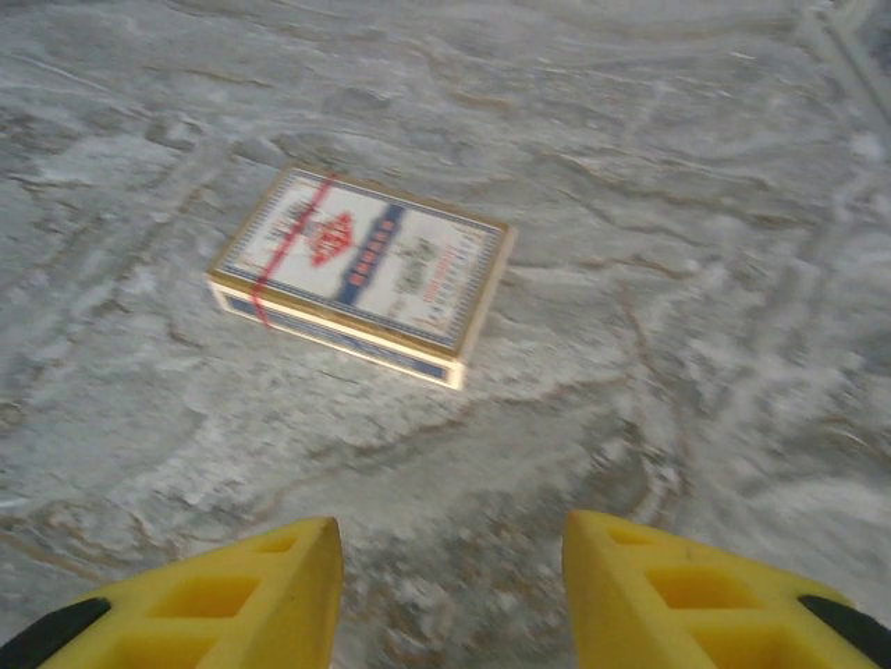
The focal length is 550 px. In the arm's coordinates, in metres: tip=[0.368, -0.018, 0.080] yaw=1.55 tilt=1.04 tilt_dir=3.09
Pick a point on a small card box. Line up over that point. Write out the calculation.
Small card box: pixel (362, 272)
Spot straight below the gripper: (442, 598)
Offset right in the picture ≈ -0.025 m
Offset up in the picture ≈ 0.095 m
Picture right, in the arm's axes = (cos(yaw), sin(yaw)) = (cos(1.55), sin(1.55)) = (0.021, 1.000)
Picture up, in the arm's axes = (-sin(yaw), cos(yaw)) = (-1.000, 0.021)
Move = offset right × picture right + offset up × picture up = -0.025 × (0.021, 1.000) + 0.095 × (-1.000, 0.021) = (-0.096, -0.023) m
New position = tip + move = (0.368, -0.018) + (-0.096, -0.023) = (0.272, -0.041) m
Distance to move = √((-0.096)² + (-0.023)²) = 0.099 m
Lined up to begin with (within 0.02 m)? 0.099 ≥ 0.02, so no
